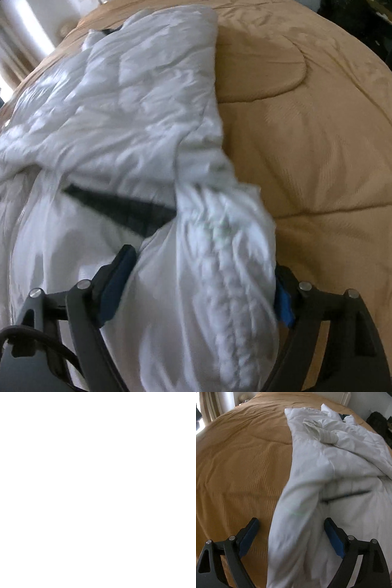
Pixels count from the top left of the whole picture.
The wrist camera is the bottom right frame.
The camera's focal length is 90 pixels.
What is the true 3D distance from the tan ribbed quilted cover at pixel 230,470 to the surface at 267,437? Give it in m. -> It's about 0.12 m.
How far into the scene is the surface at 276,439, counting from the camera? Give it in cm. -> 19 cm, roughly.
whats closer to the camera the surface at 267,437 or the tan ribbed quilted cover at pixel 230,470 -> The tan ribbed quilted cover at pixel 230,470, by the look of it.
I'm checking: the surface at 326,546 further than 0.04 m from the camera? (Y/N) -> Y.
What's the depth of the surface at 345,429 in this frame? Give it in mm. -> Its depth is about 190 mm.
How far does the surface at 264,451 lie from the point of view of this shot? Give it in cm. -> It's roughly 17 cm from the lens.
